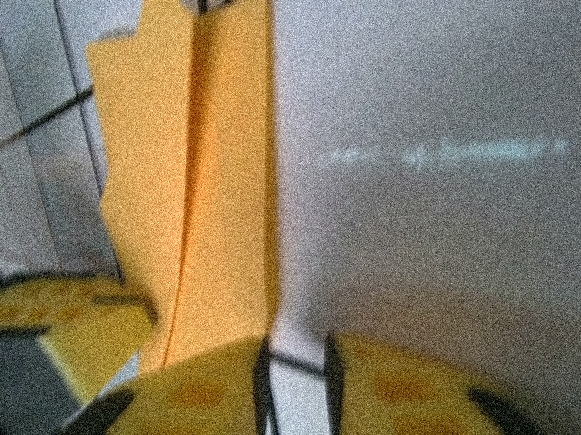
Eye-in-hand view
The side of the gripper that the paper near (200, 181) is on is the left.
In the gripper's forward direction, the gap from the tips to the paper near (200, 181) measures 0.038 m.
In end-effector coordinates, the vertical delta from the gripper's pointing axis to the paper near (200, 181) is 0.033 m up.
